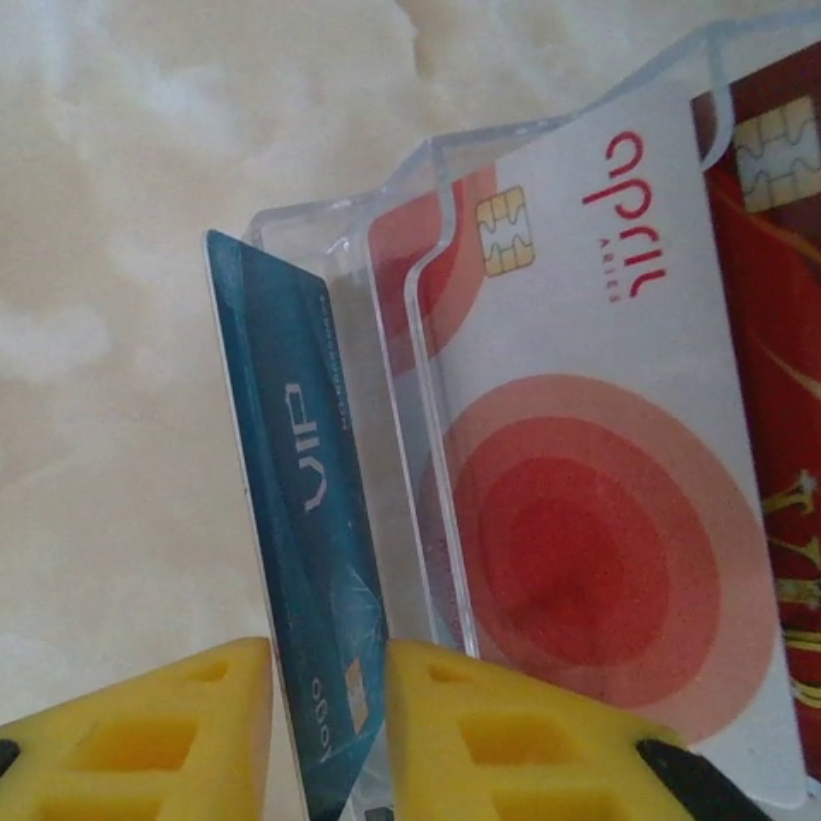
**If we want the gripper farther from the white-and-red card at [584, 479], do we nudge it right or left?**
left

**To be horizontally centred in the wrist-camera photo, does the red card at [791, 341] need to move right or left?**
left

**Across the image, toward the teal-blue credit card at [310, 495], which way does the red card at [791, 341] need to go? Left or right?**
left

**What vertical direction in the picture is the white-and-red card at [584, 479] from the red card at [791, 341], up or down?**
down

